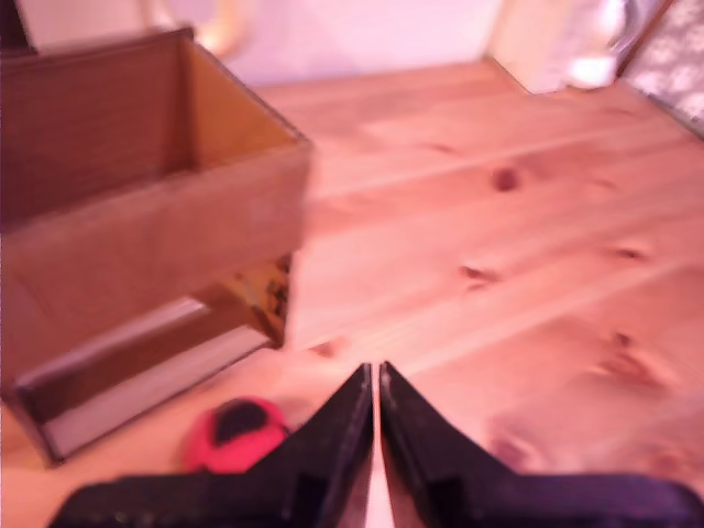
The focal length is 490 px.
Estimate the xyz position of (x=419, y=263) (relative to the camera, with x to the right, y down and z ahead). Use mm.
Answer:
(53, -4, 411)

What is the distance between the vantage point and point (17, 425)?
283mm

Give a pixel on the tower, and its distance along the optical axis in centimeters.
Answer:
(144, 209), 17.8 centimeters

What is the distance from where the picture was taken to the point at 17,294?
0.17 m

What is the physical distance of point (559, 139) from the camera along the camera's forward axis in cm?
56.4

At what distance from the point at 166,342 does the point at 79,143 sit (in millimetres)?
121

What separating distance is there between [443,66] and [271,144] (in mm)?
468

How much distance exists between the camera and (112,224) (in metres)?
0.17

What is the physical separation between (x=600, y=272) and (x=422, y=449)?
0.41 metres

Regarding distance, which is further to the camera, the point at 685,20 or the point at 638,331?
the point at 685,20

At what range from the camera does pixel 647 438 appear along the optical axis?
0.34 metres

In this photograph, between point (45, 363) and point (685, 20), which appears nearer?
point (45, 363)

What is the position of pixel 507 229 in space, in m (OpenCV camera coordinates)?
(0.139, -0.036, 0.455)

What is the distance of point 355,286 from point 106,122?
202mm

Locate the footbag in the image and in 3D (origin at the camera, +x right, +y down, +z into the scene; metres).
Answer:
(235, 435), at (-0.064, 0.090, 0.269)

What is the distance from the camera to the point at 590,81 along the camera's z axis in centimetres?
63.4

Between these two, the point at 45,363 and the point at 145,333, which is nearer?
the point at 45,363

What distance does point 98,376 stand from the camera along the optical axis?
28.1 cm

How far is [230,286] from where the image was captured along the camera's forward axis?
324 millimetres
